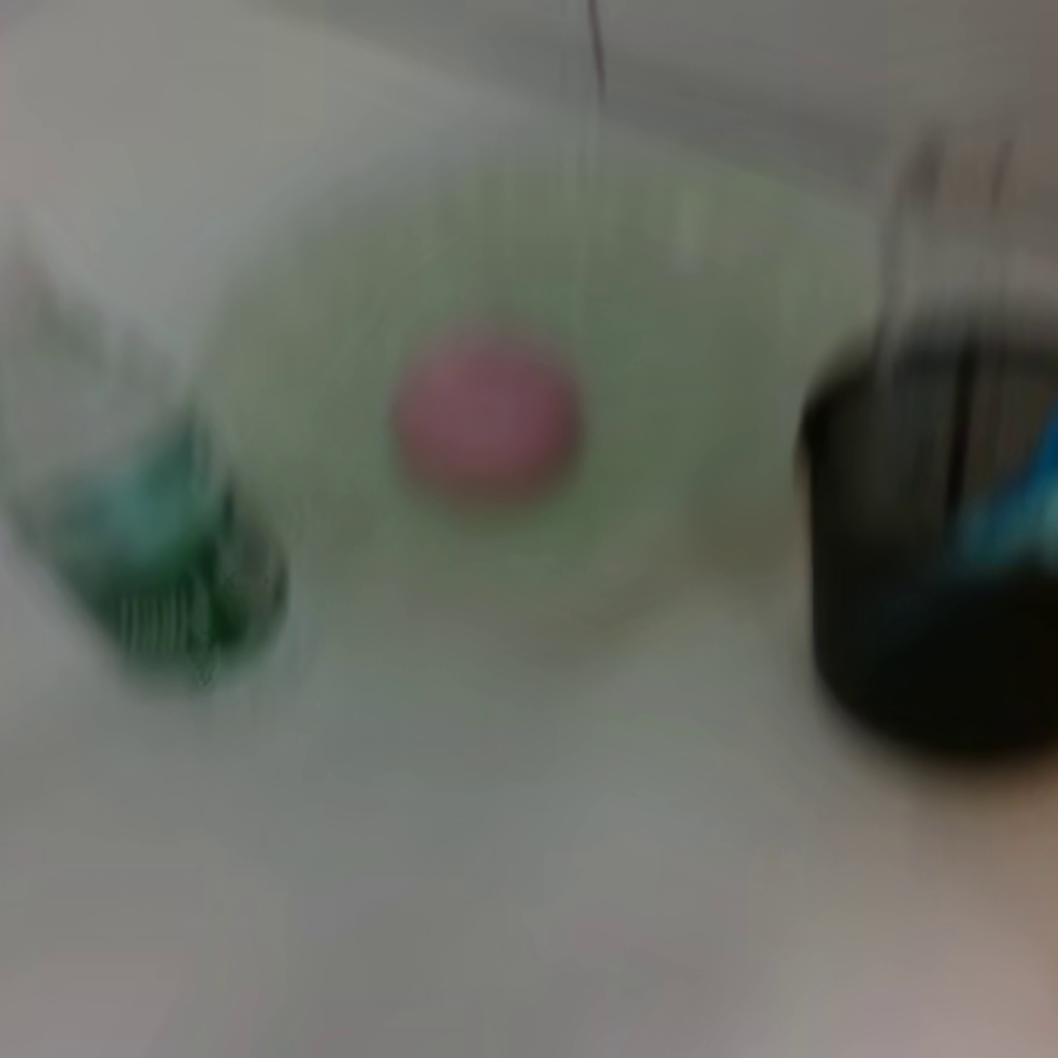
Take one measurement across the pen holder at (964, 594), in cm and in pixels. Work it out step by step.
Physical span ≈ 11.2 cm
Opposite edges: (985, 322), (985, 754)
Apparent span = 754 - 322 = 432 px
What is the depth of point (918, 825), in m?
0.34
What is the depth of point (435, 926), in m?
0.35
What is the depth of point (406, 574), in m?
0.44
